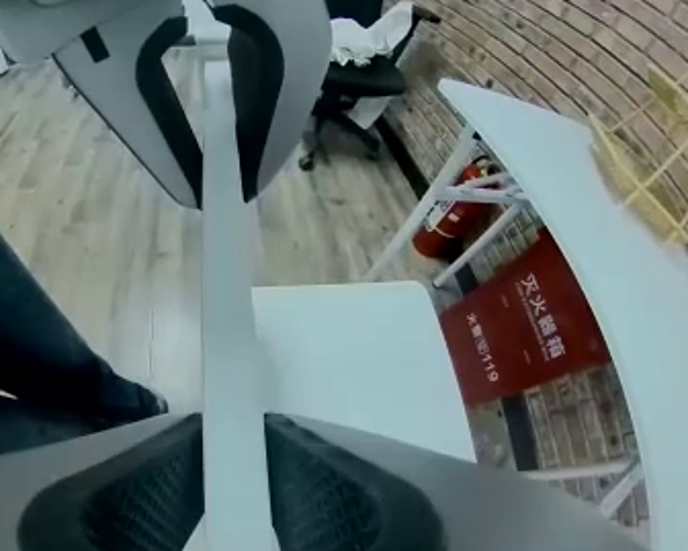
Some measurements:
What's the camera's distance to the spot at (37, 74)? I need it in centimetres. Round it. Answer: 122 centimetres
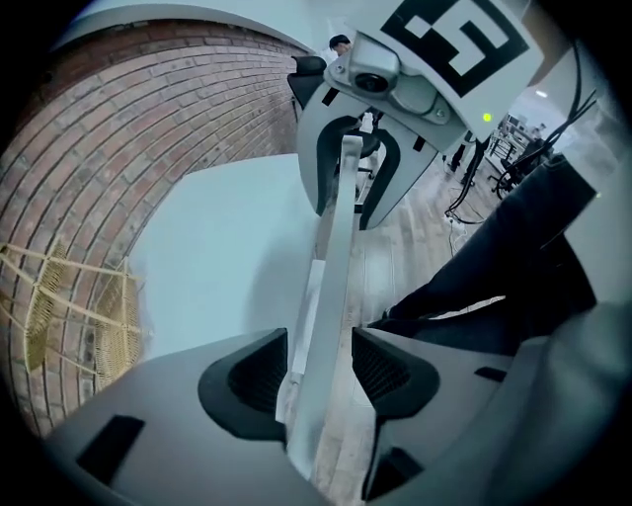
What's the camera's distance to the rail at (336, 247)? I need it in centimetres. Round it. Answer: 12 centimetres
